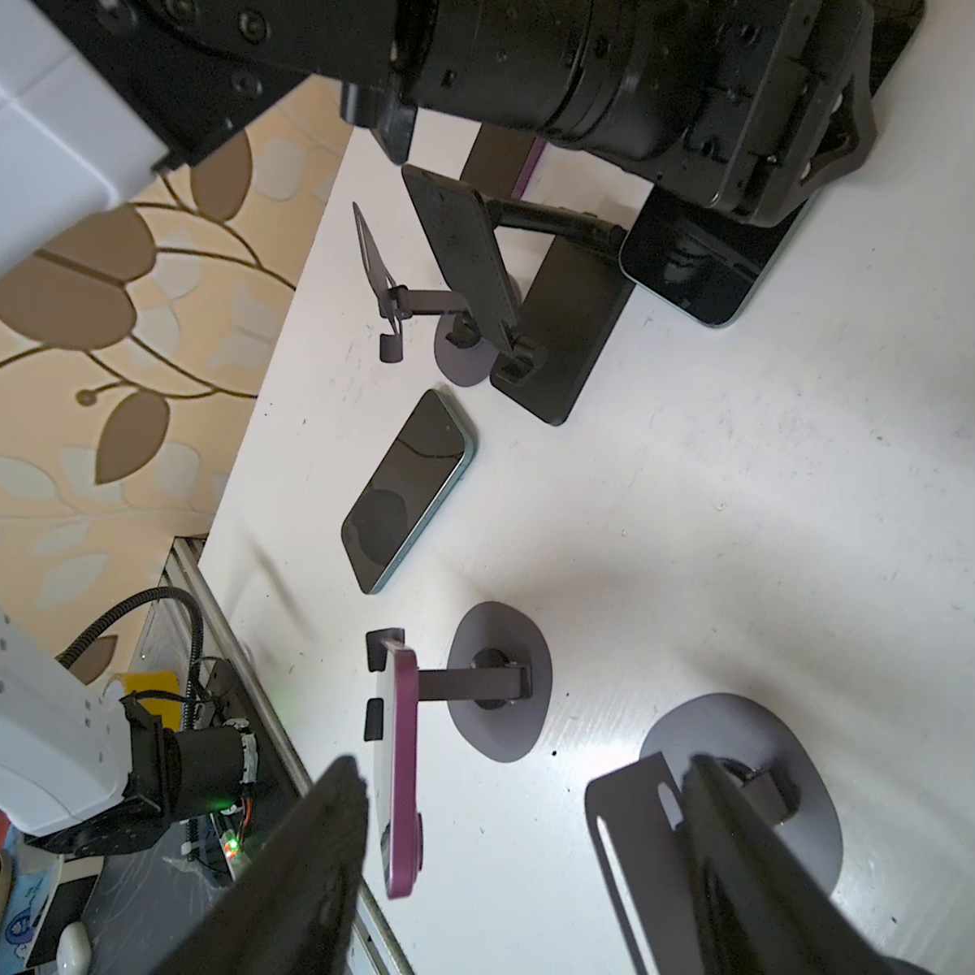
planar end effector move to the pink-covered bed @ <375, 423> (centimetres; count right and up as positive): No pink-covered bed in this image.
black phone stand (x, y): <555, 338>
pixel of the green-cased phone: <409, 491>
